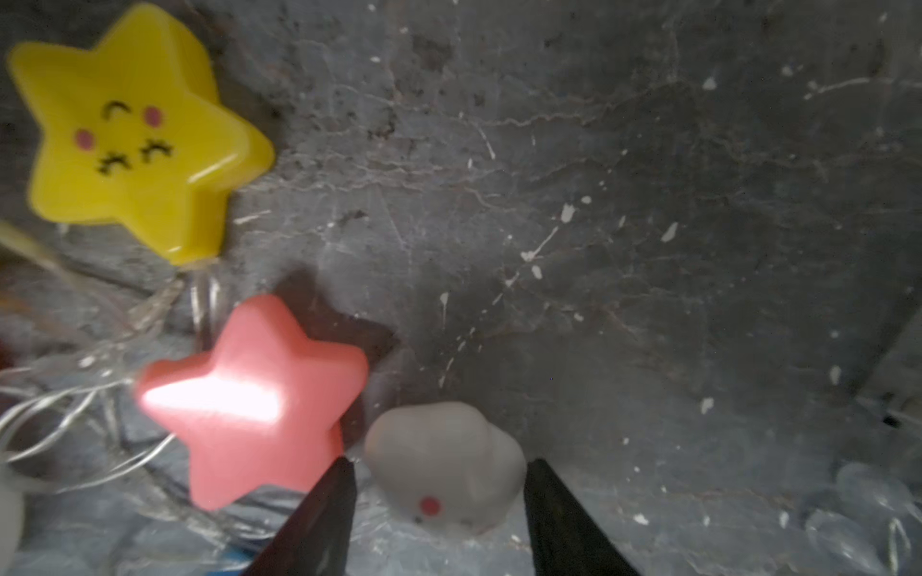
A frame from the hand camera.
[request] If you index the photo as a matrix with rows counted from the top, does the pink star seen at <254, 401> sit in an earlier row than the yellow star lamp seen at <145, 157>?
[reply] no
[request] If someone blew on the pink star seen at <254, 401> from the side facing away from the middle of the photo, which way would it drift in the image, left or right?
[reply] right
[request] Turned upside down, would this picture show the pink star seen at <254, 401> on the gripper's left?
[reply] no
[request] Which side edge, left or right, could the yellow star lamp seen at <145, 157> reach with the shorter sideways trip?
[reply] left
